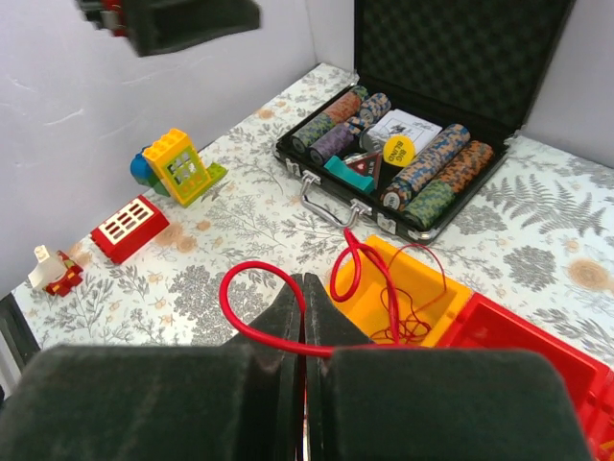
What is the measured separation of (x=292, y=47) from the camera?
758mm

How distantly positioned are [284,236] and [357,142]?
19.5cm

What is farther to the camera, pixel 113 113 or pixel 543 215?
pixel 113 113

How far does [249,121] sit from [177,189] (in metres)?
0.220

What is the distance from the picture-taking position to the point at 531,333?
0.330m

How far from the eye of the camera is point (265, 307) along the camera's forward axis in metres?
0.478

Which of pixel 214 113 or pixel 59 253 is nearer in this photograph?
pixel 59 253

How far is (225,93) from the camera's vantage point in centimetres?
72.4

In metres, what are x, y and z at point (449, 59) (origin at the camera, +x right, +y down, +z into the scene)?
(0.203, -0.251, 0.535)

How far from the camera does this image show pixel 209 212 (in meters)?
0.594

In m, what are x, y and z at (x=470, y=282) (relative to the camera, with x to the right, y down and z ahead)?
(0.196, 0.058, 0.451)

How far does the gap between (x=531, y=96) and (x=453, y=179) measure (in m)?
0.145

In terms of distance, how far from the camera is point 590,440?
27.4 cm

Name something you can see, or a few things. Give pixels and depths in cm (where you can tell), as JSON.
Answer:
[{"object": "red block", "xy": [130, 228], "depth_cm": 55.8}, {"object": "thick red cable", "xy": [229, 312]}, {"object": "yellow bin", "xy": [434, 279], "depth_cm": 37.7}, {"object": "yellow toy house", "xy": [177, 165], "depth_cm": 56.0}]

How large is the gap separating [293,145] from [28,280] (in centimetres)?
46.3

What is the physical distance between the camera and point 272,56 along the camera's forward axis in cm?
74.1

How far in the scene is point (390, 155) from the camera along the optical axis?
56.4cm

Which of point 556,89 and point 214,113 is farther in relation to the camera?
point 214,113
